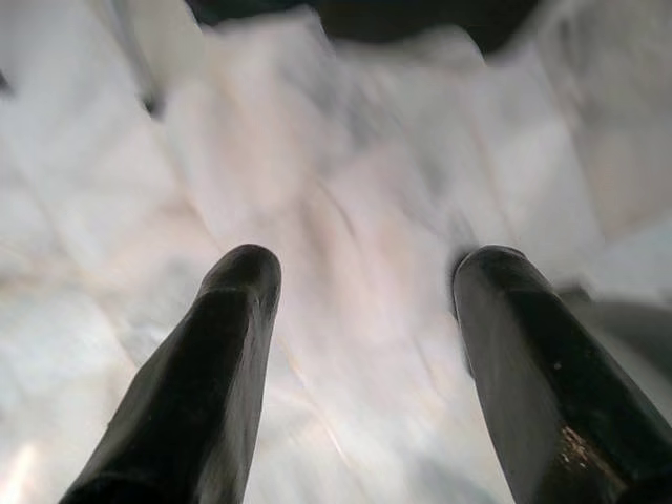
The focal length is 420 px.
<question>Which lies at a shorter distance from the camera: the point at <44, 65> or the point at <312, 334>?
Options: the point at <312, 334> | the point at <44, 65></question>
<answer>the point at <312, 334></answer>
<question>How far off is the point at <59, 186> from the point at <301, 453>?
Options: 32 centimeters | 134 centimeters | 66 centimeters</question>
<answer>66 centimeters</answer>
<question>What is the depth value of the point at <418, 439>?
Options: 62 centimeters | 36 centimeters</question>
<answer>62 centimeters</answer>
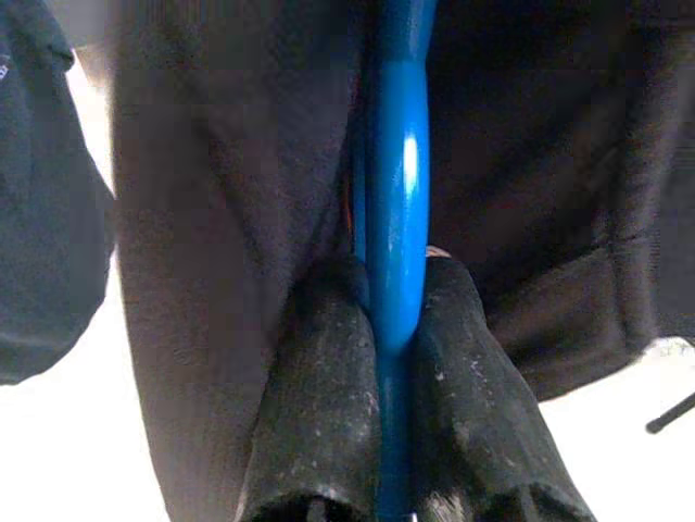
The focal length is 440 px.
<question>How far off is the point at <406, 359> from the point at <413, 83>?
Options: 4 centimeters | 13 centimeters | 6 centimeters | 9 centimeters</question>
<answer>4 centimeters</answer>
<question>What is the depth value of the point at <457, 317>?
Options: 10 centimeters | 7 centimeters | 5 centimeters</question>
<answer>7 centimeters</answer>
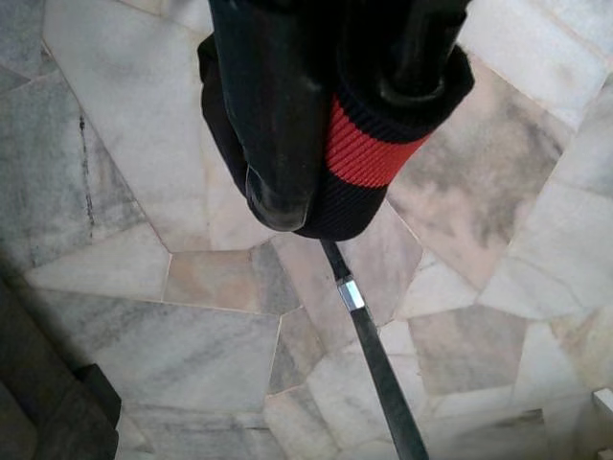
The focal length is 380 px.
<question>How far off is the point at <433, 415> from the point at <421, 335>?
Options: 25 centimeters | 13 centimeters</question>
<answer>25 centimeters</answer>
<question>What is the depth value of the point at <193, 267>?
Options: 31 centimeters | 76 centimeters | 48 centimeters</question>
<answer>76 centimeters</answer>
